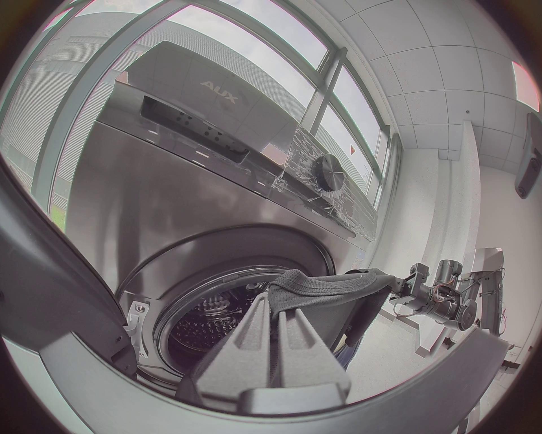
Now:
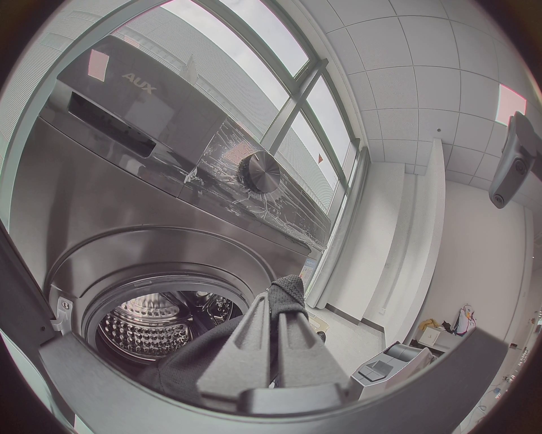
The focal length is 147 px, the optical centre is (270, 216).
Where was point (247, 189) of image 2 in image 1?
[320, 188]
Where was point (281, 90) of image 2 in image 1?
[306, 84]
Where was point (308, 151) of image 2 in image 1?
[337, 143]
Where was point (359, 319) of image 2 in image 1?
[394, 315]
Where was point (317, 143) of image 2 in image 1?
[348, 134]
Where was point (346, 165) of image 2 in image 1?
[378, 154]
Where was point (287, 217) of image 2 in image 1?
[347, 211]
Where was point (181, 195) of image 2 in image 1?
[271, 196]
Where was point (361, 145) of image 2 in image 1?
[391, 132]
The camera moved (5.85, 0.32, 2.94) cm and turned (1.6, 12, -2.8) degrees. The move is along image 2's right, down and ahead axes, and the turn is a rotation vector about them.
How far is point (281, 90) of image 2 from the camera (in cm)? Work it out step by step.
Match in image 1: (306, 84)
Lens distortion: too large to triangulate
Depth ≈ 106.1 cm
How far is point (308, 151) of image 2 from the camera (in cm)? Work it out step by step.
Match in image 1: (337, 143)
Lens distortion: too large to triangulate
Depth ≈ 148.1 cm
